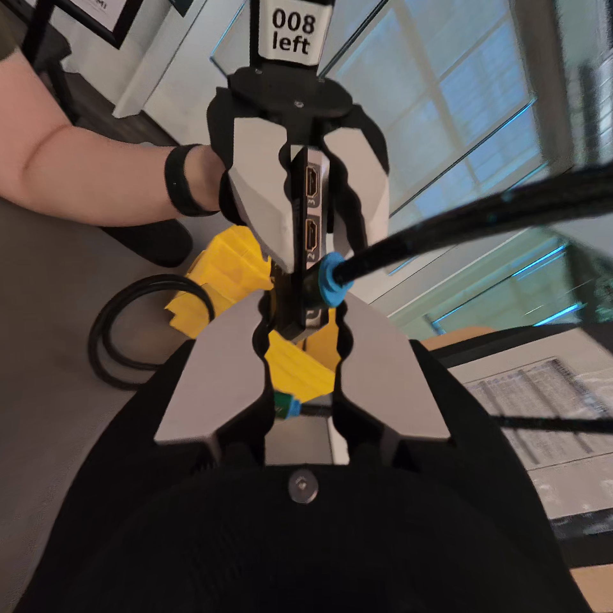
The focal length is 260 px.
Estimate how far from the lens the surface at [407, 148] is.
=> roughly 269.8 centimetres
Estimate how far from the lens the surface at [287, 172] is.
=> roughly 11.5 centimetres
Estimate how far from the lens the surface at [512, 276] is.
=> roughly 391.2 centimetres
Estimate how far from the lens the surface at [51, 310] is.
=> roughly 25.3 centimetres
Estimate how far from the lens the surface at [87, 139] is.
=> roughly 26.5 centimetres
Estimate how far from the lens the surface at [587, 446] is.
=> roughly 30.8 centimetres
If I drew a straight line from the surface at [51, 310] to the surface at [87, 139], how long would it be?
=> roughly 17.7 centimetres
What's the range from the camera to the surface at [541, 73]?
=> roughly 232.5 centimetres
